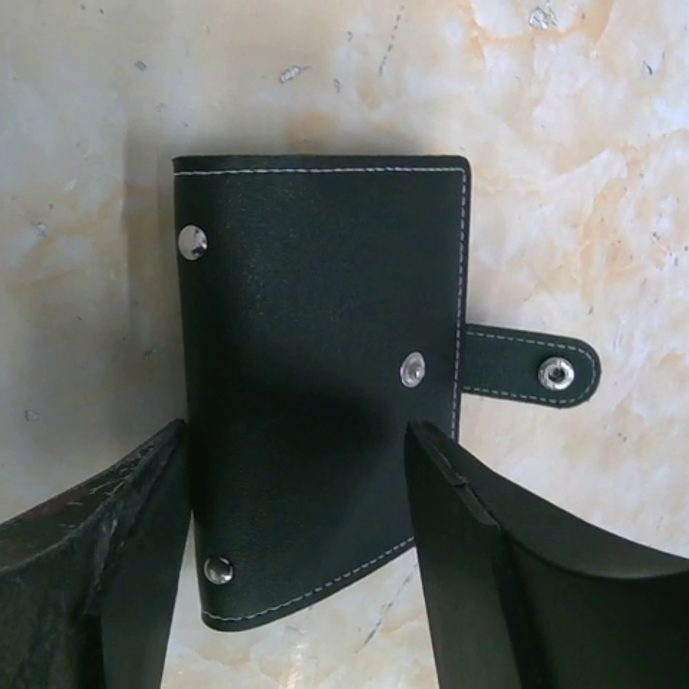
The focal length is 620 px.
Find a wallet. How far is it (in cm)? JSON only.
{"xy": [335, 350], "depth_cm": 14.2}
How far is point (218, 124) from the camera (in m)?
0.138
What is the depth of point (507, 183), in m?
0.190
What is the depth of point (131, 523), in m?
0.097
